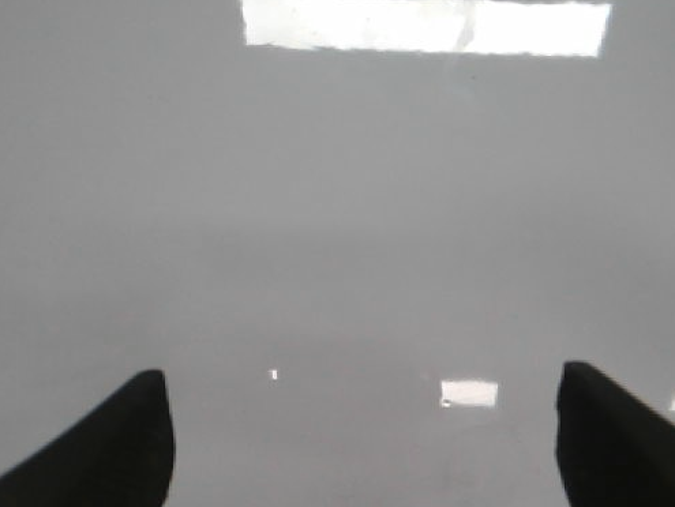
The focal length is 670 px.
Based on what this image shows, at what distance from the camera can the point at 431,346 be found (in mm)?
318

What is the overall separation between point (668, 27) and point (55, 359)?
1.108ft

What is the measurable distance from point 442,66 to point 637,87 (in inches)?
3.83

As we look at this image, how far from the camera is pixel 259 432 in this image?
1.041ft

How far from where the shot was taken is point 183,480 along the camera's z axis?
1.041 feet

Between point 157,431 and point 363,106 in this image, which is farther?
point 363,106

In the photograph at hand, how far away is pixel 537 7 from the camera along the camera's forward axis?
1.074ft

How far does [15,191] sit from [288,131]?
133 mm

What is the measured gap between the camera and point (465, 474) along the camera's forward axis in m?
0.31

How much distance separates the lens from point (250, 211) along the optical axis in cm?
32.5

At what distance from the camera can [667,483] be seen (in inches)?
3.11

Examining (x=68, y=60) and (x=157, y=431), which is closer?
(x=157, y=431)

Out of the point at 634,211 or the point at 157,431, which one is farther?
the point at 634,211

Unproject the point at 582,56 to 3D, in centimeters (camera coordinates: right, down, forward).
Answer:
(12.2, -9.8, 32.5)

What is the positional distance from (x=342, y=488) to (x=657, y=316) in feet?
0.56

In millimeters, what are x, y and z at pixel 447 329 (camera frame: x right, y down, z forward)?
(53, 36, 318)

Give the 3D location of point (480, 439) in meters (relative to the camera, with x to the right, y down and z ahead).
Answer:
(0.067, 0.087, 0.314)

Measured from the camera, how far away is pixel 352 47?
0.33 metres

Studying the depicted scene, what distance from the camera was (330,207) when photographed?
0.32 m

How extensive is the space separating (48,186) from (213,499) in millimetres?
167

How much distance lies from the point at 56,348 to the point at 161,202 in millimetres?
83
